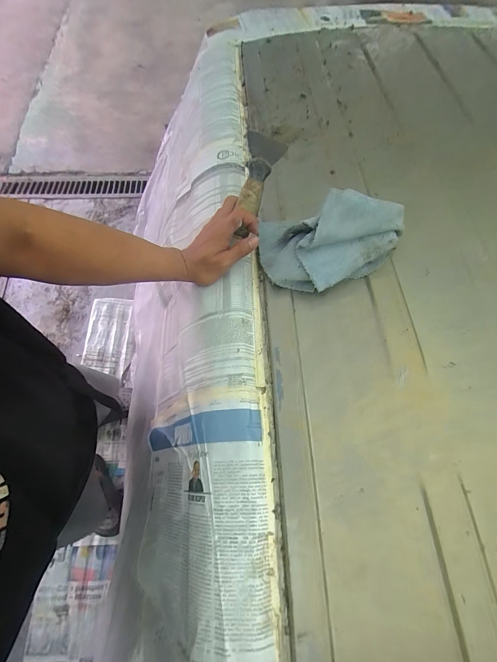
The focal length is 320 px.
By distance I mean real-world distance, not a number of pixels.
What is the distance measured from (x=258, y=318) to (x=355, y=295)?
0.144 metres

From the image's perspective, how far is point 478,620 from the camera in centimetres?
30.6

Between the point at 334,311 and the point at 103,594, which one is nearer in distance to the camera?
the point at 334,311

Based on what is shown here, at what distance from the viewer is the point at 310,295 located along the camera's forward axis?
1.537 feet

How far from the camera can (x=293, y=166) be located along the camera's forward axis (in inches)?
23.79

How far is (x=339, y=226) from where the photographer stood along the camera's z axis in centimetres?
43.7

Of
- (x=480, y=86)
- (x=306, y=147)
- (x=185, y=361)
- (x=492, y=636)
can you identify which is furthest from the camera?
(x=480, y=86)

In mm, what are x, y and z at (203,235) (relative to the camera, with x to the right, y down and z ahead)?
(-68, -143, 479)

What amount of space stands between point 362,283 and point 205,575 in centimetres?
41.5

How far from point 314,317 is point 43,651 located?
1366 millimetres

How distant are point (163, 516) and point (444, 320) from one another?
48.2 cm

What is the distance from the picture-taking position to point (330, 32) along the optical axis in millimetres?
905

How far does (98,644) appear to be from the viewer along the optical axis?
1005 millimetres

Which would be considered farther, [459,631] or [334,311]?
[334,311]

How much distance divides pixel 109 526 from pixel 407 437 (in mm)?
1079

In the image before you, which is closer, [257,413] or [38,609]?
[257,413]

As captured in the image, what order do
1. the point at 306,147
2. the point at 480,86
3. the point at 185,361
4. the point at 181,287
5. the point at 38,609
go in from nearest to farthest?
the point at 185,361
the point at 181,287
the point at 306,147
the point at 480,86
the point at 38,609

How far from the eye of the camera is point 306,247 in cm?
43.6

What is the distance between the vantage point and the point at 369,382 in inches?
16.00

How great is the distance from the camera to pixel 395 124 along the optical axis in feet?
2.106

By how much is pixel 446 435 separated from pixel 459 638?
18.8 cm

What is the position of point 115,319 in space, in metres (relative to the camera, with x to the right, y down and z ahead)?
(-0.608, -0.052, 1.453)

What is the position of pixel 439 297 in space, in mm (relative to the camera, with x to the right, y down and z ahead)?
(277, -49, 462)
